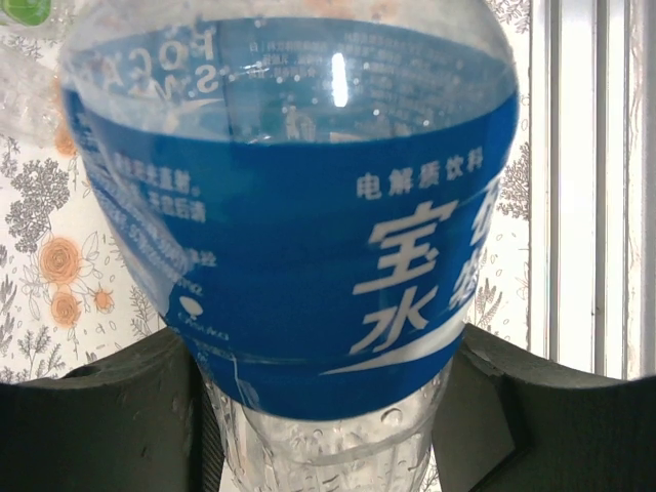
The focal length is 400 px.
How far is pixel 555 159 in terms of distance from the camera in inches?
10.91

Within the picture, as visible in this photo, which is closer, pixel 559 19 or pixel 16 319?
pixel 559 19

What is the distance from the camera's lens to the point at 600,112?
0.272 meters

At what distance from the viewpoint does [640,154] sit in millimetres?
268

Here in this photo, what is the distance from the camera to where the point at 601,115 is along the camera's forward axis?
272 mm

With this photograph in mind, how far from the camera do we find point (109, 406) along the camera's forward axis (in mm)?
55

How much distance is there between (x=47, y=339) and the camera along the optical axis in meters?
0.348

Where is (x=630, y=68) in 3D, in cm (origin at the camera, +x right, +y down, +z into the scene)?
(20.7, -12.1, 26.9)

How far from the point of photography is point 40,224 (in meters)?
0.350

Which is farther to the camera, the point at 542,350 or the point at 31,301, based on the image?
the point at 31,301

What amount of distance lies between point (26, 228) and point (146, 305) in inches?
5.32

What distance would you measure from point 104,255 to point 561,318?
1.179 feet

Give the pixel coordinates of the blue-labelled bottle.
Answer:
[308, 226]

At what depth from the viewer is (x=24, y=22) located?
314 mm

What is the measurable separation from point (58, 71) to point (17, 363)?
26.0 cm

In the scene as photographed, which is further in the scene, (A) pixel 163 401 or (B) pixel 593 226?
(B) pixel 593 226

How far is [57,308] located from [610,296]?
43.4 centimetres

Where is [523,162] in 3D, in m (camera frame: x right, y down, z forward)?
(0.140, -0.059, 0.281)
